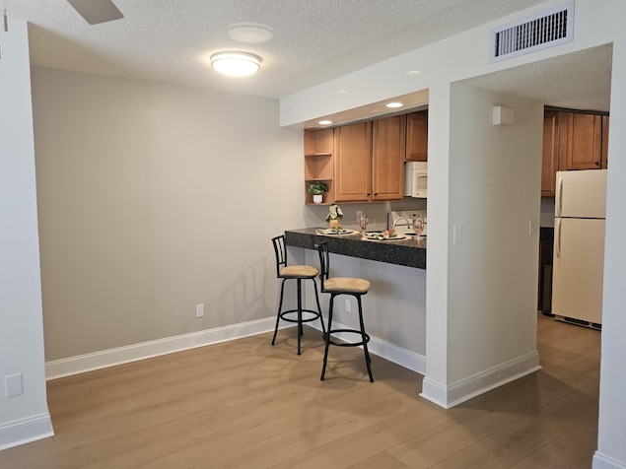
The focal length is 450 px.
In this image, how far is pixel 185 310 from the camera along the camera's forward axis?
165 inches

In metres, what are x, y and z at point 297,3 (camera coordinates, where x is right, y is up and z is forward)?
(-0.08, 1.19, 2.33)

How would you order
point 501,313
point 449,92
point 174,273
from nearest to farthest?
1. point 449,92
2. point 501,313
3. point 174,273

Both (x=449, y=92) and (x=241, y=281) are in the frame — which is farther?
(x=241, y=281)

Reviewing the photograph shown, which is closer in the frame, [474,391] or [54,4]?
[54,4]

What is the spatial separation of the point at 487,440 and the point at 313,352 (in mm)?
1787

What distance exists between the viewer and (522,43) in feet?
7.95

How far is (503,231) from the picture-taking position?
3308mm

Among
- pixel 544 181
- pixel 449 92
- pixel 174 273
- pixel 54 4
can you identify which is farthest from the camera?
pixel 544 181

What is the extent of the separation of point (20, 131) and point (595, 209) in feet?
16.1

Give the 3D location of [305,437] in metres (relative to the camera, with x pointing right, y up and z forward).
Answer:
(-0.05, -1.20, 2.67)

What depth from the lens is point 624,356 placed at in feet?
6.93

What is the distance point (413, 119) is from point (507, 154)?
206cm

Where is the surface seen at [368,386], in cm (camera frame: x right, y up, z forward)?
(41, -113, 335)

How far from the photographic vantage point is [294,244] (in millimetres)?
4648

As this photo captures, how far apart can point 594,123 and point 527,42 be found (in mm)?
3153

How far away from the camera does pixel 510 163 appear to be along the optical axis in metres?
3.31

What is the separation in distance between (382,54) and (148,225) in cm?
239

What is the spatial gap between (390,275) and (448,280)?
892 millimetres

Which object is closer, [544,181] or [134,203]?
[134,203]

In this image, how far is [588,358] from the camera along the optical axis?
386 centimetres

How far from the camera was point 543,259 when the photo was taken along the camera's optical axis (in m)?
5.40

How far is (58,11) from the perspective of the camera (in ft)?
7.88
